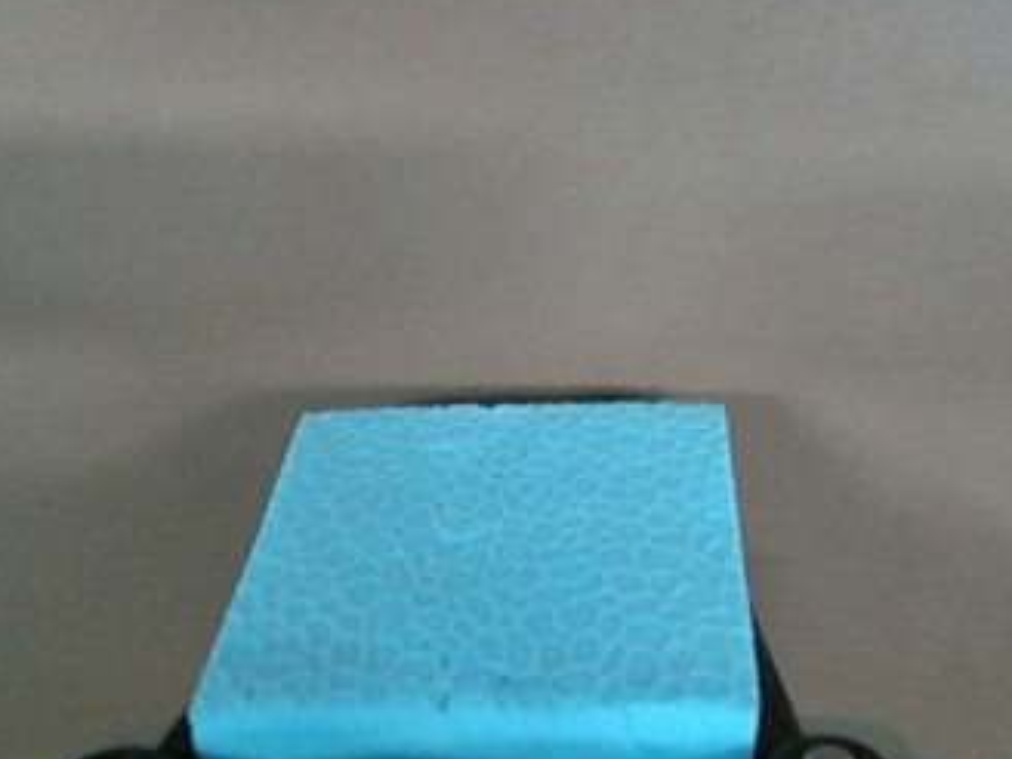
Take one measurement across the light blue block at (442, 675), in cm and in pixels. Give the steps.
Real size ≈ 5.6 cm
Opposite edges: (205, 675), (757, 675)
Size in pixels = 757 - 205 = 552 px
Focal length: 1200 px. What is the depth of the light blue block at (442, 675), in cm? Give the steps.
Distance = focal length · real size / size in pixels = 1200 · 5.6 / 552 = 12.2 cm
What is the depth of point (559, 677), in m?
0.119
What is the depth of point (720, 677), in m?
0.119
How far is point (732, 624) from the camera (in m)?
0.126
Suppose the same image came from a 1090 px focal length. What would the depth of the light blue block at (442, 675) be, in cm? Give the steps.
Distance = focal length · real size / size in pixels = 1090 · 5.6 / 552 = 11.1 cm
